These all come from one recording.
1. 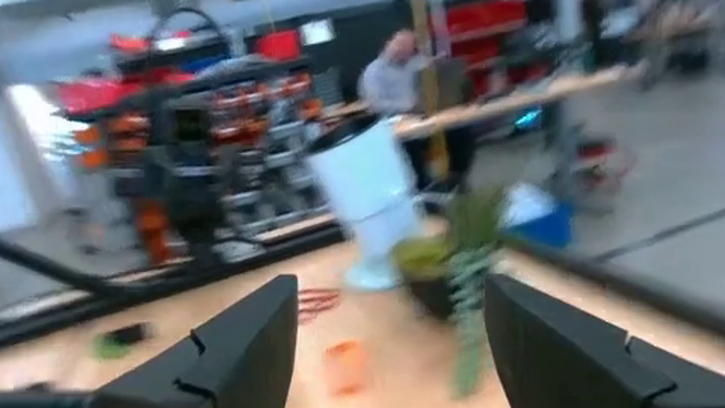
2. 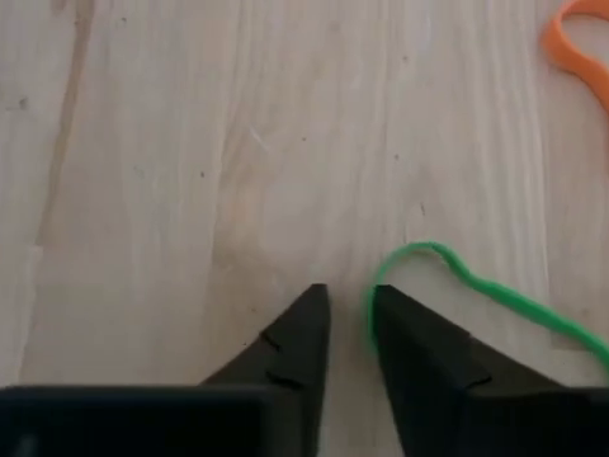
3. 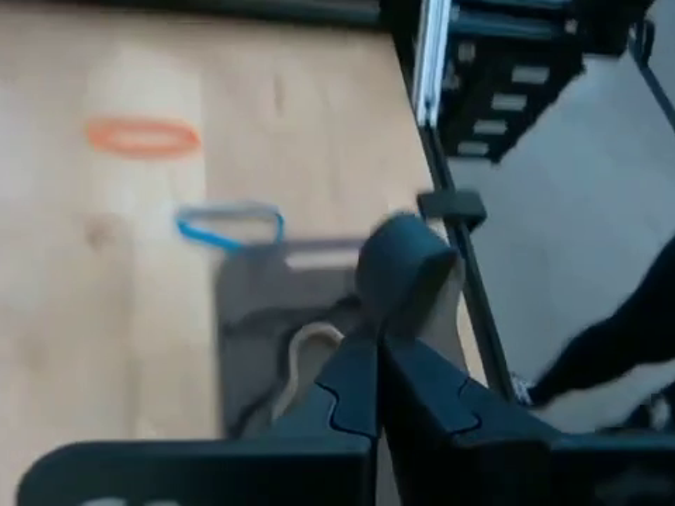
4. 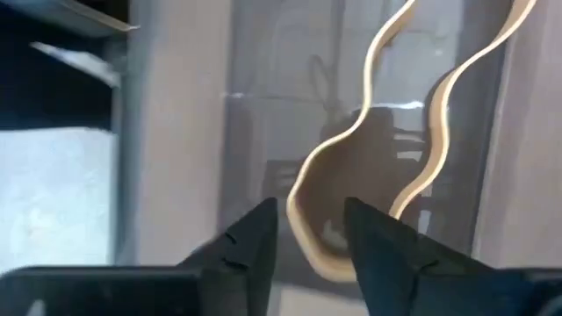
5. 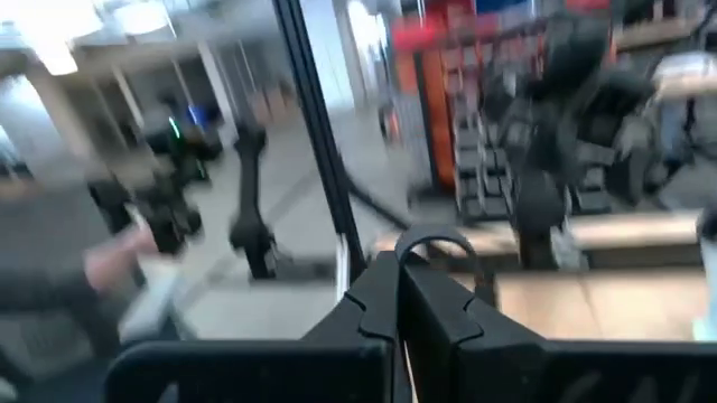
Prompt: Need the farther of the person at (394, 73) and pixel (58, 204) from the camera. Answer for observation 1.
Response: pixel (58, 204)

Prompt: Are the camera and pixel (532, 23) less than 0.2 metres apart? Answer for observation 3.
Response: no

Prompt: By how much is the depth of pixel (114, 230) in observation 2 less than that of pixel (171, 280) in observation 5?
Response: 1.00 metres

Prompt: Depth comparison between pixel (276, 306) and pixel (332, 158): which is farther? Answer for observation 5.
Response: pixel (276, 306)

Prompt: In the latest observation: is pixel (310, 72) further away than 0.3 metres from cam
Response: yes

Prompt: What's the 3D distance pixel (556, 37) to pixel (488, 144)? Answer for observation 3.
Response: 0.14 metres

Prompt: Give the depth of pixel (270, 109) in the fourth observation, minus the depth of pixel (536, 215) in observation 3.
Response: -1.32 metres

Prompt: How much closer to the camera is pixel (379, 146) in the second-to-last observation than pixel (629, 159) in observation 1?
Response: 3.20 metres

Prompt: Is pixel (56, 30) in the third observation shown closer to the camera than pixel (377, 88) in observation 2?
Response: no

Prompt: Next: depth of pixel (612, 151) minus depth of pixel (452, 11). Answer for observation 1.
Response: -1.66 metres

